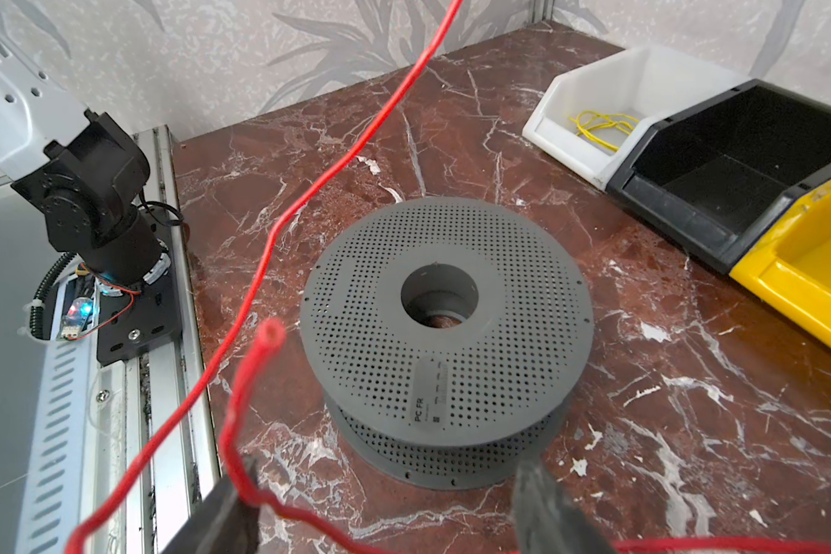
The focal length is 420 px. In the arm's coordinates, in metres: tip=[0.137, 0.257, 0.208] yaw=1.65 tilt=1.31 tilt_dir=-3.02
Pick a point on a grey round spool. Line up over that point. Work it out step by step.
Grey round spool: at (456, 259)
Going straight down, the gripper lands: below the picture
Gap right in the picture ≈ 0.044 m
Gap up in the picture ≈ 0.188 m
Picture right, in the arm's axes = (cos(yaw), sin(yaw)) = (cos(1.65), sin(1.65)) = (-0.079, 0.997)
Picture up, in the arm's axes = (-sin(yaw), cos(yaw)) = (-0.997, -0.079)
Move = gap right × picture right + gap up × picture up = 0.044 × (-0.079, 0.997) + 0.188 × (-0.997, -0.079) = (-0.191, 0.029) m
Goal = tip + move = (0.137, 0.257) + (-0.191, 0.029) = (-0.054, 0.286) m
Distance to move = √((-0.191)² + 0.029²) = 0.193 m
Already lined up (within 0.02 m)? 0.193 ≥ 0.02, so no
